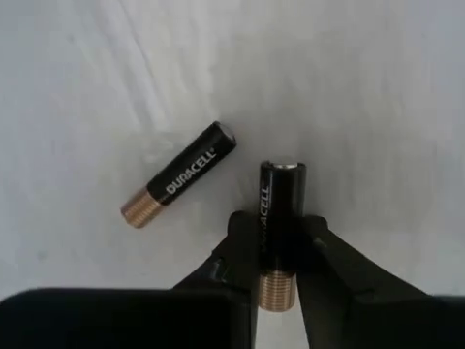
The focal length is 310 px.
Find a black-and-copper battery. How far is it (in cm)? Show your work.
Pixel: (212, 144)
Edges: (129, 223), (229, 130)
Apparent size = √((229 − 129)² + (223 − 130)²) = 137 px
Actual size ≈ 4.6 cm
Depth = focal length × actual size / apparent size = 310 × 4.6 / 137 = 10.4 cm
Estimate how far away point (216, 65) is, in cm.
9.9
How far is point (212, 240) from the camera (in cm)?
11.7
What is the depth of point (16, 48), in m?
0.10
